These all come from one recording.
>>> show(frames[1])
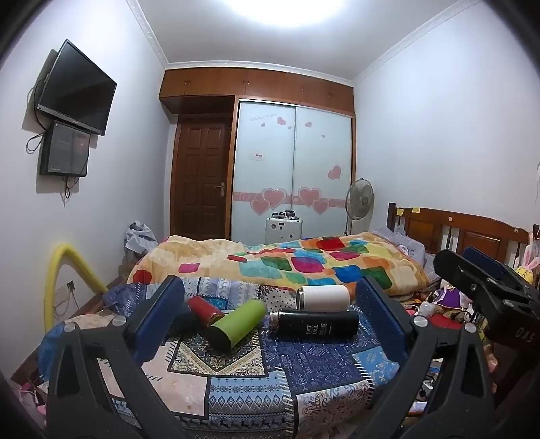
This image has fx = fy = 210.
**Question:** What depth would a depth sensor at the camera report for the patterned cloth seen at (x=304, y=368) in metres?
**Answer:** 0.31

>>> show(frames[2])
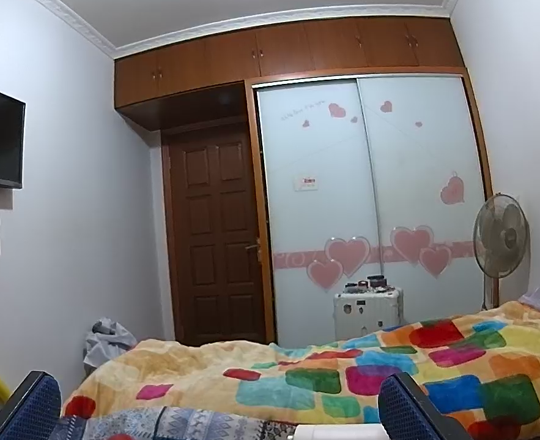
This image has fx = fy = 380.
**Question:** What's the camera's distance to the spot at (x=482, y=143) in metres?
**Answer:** 2.24

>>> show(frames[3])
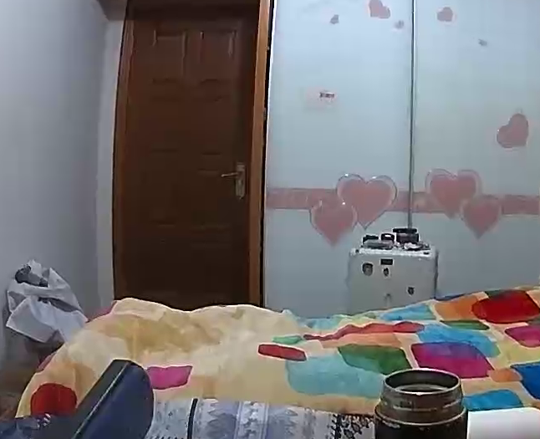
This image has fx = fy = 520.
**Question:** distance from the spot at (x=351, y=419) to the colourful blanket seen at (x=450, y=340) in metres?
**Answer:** 0.41

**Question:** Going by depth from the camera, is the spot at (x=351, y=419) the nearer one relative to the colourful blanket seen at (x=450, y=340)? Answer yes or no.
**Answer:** yes

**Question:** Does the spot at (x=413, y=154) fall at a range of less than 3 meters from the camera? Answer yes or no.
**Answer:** yes

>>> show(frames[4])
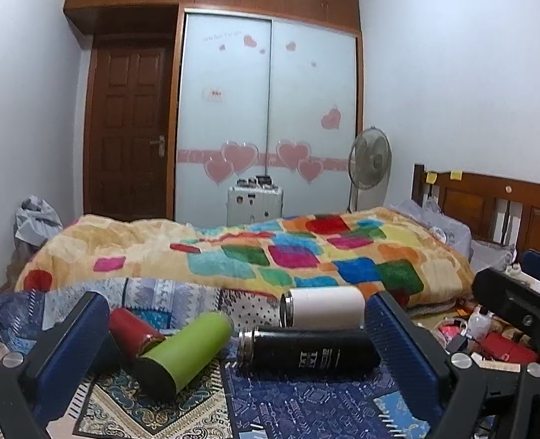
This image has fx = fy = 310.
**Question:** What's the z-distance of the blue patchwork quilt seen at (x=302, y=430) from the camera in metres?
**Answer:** 0.29

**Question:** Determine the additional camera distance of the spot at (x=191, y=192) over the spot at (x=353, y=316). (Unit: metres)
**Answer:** 1.80

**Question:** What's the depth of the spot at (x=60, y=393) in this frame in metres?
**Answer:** 0.06

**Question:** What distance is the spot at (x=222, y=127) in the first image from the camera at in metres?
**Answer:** 2.80

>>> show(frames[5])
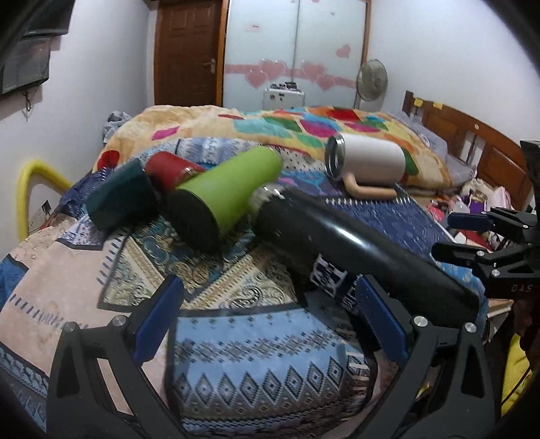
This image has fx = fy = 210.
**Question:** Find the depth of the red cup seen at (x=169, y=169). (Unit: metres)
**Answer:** 0.23

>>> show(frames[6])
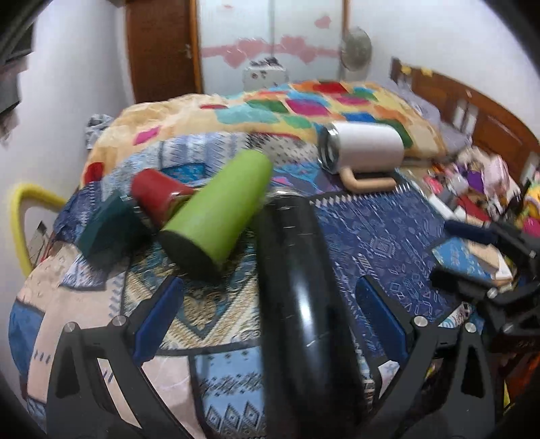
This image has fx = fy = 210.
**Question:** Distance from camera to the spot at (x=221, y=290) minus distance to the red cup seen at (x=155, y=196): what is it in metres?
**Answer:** -0.03

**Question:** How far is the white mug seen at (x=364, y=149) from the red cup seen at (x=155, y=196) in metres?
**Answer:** 0.29

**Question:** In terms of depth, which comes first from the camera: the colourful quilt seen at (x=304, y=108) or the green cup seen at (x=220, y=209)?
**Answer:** green cup

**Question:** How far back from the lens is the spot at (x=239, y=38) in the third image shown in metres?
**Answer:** 2.97

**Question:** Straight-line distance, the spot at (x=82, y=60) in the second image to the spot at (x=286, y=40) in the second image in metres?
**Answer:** 1.40

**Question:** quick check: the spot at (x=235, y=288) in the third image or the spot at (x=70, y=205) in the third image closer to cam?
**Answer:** spot at (x=70, y=205) in the third image

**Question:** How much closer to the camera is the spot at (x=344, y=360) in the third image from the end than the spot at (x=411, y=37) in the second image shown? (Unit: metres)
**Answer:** 1.96

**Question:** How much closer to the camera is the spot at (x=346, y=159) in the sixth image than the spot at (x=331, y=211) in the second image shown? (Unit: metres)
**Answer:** 2.11

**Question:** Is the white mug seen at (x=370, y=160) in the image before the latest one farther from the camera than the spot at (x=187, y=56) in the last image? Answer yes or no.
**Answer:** no

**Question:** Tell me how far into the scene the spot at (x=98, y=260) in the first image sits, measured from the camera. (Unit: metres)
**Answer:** 1.18

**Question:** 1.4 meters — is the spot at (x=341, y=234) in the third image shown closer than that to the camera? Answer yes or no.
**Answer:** no

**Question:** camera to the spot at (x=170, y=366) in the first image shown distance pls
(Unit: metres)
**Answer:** 0.28

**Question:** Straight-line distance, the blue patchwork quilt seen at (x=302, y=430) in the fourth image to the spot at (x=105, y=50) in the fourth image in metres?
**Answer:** 3.23

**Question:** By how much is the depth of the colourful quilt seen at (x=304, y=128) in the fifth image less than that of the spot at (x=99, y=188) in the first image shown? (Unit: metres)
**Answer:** 0.48

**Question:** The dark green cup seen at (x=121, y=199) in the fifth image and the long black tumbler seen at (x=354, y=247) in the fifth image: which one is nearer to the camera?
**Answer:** long black tumbler

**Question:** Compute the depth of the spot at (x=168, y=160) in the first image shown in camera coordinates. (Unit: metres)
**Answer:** 2.74

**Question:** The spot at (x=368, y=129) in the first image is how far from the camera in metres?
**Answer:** 2.12

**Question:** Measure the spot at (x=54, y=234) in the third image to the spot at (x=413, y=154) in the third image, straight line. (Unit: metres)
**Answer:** 1.81

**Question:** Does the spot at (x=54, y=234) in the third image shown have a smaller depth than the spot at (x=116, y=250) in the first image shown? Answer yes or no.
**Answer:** no

